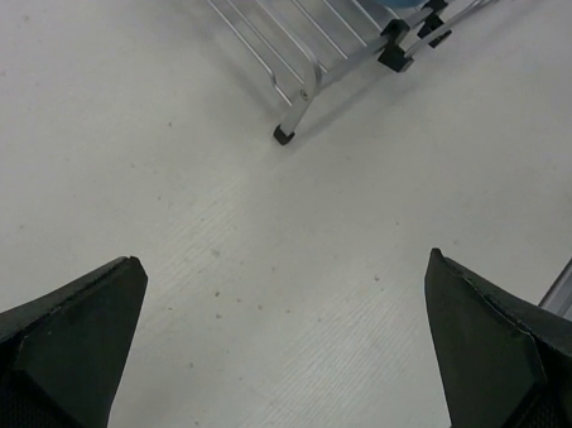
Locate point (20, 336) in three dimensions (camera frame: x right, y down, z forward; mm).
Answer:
(-48, 22, 91)

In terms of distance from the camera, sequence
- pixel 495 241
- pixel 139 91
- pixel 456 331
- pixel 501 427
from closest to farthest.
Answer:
pixel 501 427 → pixel 456 331 → pixel 139 91 → pixel 495 241

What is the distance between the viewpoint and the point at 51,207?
0.338 metres

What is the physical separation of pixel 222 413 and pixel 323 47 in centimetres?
31.0

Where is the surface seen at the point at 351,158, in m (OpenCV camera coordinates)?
(0.055, -0.046, 0.409)

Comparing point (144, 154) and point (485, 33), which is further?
point (485, 33)

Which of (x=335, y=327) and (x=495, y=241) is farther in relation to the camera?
(x=495, y=241)

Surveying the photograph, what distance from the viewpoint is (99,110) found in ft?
1.206

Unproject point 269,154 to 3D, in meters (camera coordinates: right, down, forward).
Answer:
(-0.013, -0.047, 0.391)

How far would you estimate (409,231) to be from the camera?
1.318 feet

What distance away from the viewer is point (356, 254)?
1.260 ft

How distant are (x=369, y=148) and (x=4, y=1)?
1.002 ft

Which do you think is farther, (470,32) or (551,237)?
(470,32)

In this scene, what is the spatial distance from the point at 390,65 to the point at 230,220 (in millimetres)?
170

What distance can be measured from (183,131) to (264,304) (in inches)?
5.68

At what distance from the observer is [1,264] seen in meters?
0.320

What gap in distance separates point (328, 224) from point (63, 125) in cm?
20.8

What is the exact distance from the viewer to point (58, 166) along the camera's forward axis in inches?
13.69

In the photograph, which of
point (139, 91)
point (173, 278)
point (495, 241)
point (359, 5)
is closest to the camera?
point (173, 278)

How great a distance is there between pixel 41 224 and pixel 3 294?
0.164 ft

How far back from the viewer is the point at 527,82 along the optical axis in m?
0.488

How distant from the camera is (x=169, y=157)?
370mm

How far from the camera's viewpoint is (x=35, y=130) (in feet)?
1.153
